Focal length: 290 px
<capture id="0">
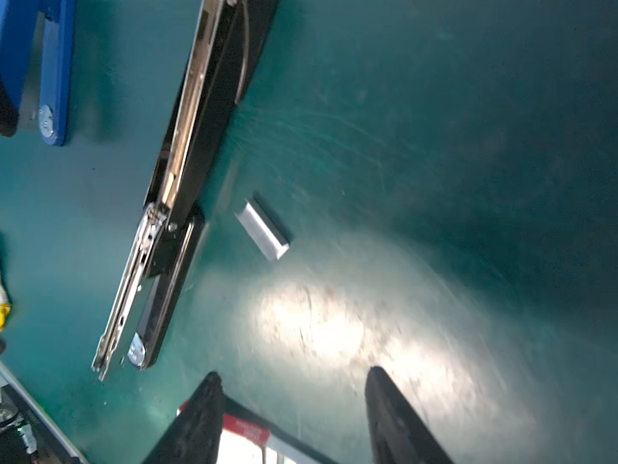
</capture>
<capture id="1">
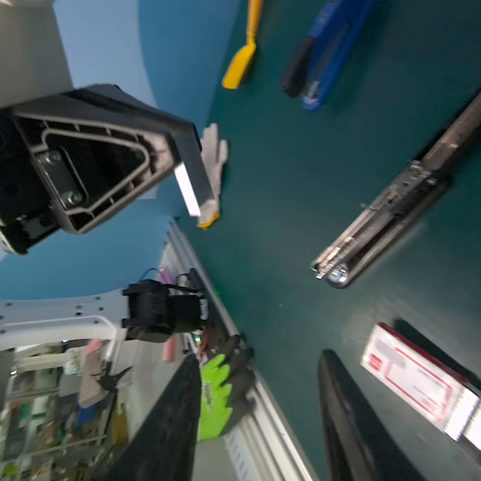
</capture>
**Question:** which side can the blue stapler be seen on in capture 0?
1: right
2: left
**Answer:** 2

